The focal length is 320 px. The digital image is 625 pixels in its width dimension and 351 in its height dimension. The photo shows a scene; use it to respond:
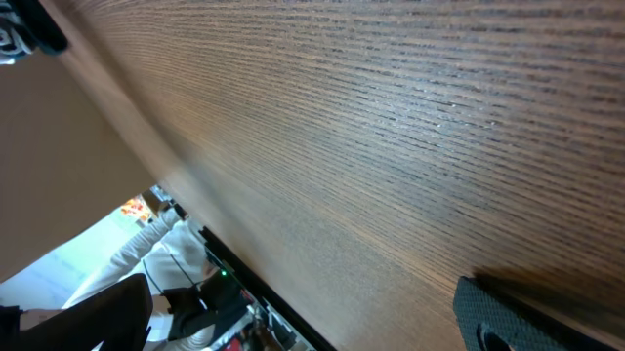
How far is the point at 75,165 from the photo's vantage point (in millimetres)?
850

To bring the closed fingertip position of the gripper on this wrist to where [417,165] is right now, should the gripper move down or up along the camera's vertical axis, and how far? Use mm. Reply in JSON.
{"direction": "up", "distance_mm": 37}

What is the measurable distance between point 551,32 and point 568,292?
0.196 ft

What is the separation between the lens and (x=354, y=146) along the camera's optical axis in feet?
0.314

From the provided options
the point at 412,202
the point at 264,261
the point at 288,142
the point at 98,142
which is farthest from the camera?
the point at 98,142

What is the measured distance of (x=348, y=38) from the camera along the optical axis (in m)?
0.071

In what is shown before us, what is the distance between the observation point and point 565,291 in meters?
0.072

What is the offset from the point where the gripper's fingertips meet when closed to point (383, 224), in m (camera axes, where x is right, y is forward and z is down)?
(0.027, 0.018, -0.017)

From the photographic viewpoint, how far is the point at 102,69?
0.358m

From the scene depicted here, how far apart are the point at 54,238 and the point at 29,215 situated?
90 mm

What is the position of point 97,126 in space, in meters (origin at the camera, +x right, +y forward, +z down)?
(-0.574, 0.848, -0.131)

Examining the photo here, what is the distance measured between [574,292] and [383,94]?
62mm

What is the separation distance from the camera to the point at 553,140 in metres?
0.053

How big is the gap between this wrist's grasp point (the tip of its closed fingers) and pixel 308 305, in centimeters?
28.8

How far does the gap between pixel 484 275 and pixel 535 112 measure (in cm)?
5.5

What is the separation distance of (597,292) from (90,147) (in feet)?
3.389

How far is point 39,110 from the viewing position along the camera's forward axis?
2.516 ft

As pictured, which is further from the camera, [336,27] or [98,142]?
[98,142]

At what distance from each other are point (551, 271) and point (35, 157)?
1042mm

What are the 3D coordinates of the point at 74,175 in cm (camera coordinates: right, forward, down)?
(-64.2, 85.7, 0.1)

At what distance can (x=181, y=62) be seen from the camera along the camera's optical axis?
0.157m

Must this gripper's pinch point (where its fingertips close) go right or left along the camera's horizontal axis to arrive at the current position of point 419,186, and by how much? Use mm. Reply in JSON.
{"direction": "right", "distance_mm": 30}

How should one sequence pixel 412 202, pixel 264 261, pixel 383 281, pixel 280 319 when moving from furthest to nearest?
pixel 280 319 → pixel 264 261 → pixel 383 281 → pixel 412 202

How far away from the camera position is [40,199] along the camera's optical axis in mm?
832

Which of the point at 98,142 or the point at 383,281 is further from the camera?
the point at 98,142

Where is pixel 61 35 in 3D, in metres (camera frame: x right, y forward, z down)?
(-0.317, 0.399, -0.178)
